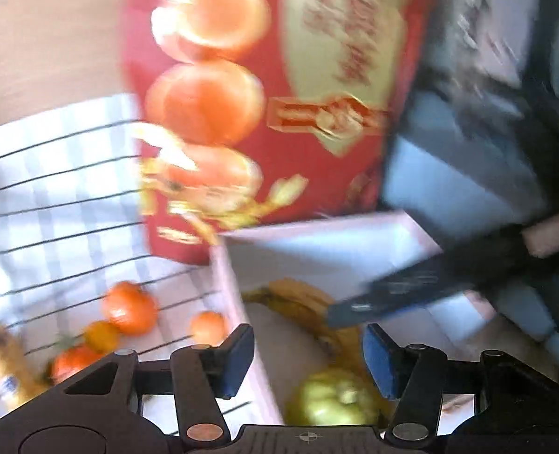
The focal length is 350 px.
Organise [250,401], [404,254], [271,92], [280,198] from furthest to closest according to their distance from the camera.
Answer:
[404,254] > [280,198] > [271,92] > [250,401]

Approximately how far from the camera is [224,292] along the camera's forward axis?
10.36 inches

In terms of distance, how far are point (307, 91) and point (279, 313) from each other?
0.183 meters

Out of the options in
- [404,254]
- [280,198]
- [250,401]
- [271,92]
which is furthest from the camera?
[404,254]

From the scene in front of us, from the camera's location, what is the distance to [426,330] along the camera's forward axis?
0.299 meters

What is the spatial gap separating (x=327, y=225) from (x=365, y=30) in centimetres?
17.8

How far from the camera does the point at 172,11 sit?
215 millimetres

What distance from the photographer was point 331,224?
315mm

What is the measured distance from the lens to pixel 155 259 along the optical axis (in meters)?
0.349

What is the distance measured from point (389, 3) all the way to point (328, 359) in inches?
12.19

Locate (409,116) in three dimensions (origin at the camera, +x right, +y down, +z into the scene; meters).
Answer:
(0.163, -0.143, 0.407)

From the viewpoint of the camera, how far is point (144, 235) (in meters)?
0.339

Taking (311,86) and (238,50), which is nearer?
(238,50)

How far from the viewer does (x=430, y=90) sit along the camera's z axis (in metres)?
0.375

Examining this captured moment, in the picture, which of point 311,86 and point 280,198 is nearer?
point 311,86

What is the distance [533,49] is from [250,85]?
0.250m

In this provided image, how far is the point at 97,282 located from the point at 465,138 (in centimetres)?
43.4

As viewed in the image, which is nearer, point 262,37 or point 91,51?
point 262,37

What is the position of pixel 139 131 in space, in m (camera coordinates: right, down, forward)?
(-0.121, -0.083, 0.278)

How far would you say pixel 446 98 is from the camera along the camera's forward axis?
0.364m

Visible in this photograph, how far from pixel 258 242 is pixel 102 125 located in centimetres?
19.5

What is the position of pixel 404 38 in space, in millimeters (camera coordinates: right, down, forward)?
(112, -177, 275)

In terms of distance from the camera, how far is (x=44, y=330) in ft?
0.840
